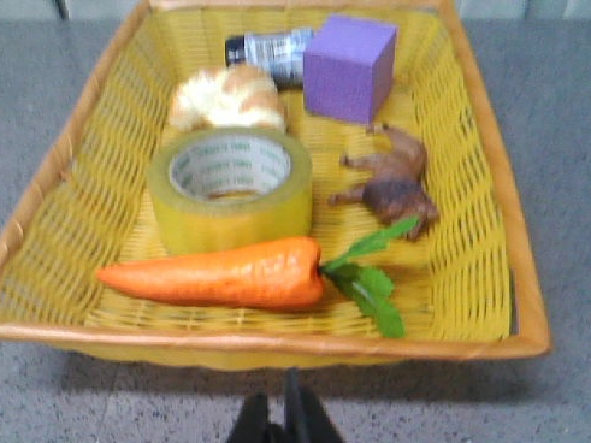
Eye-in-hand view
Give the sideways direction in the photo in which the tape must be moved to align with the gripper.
right

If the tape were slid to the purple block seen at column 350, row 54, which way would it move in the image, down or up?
up

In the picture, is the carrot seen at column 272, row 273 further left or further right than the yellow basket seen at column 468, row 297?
left

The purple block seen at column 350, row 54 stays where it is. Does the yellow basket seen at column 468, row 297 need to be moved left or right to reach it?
left

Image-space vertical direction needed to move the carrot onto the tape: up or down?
up

